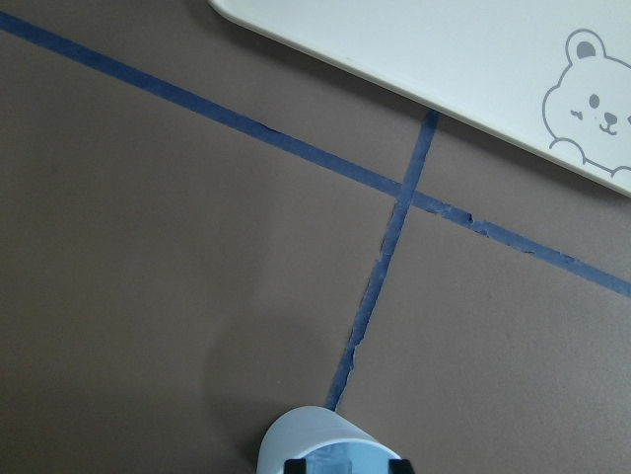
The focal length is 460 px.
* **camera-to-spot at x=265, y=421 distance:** 27.1 centimetres
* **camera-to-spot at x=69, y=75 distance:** 25.8 centimetres
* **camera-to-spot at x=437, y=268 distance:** 29.9 centimetres
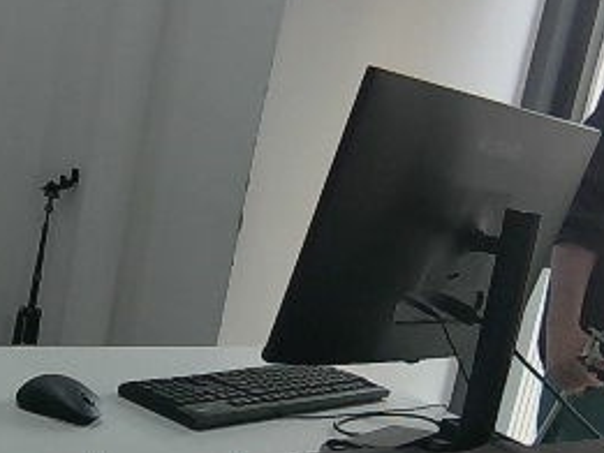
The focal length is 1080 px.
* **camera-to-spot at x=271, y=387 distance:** 150.3 centimetres
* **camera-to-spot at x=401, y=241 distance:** 119.0 centimetres
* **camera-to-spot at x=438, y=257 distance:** 125.7 centimetres
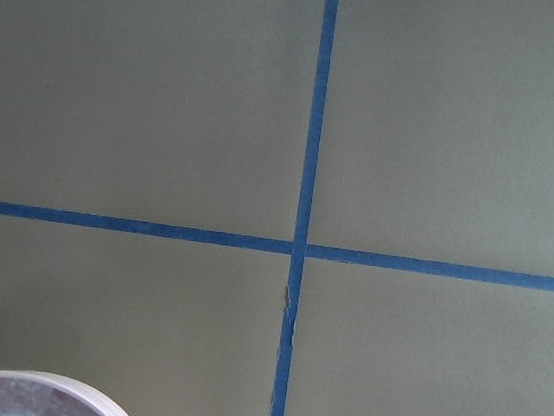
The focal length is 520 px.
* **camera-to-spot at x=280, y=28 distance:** 41.9 centimetres
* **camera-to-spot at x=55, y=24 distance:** 42.1 centimetres
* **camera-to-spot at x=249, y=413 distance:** 39.1 centimetres
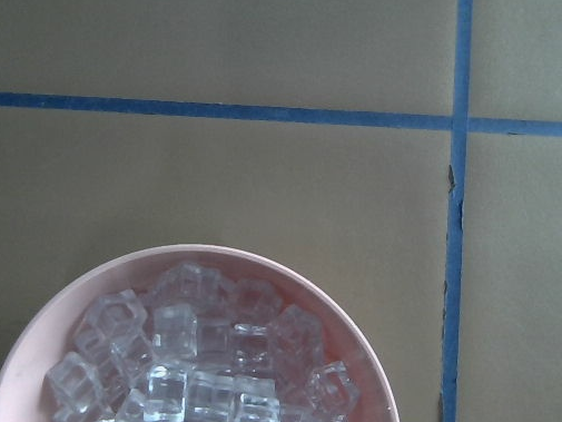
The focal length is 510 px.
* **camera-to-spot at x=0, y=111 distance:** 36.0 centimetres
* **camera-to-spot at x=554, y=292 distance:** 34.6 centimetres
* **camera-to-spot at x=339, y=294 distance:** 34.7 centimetres
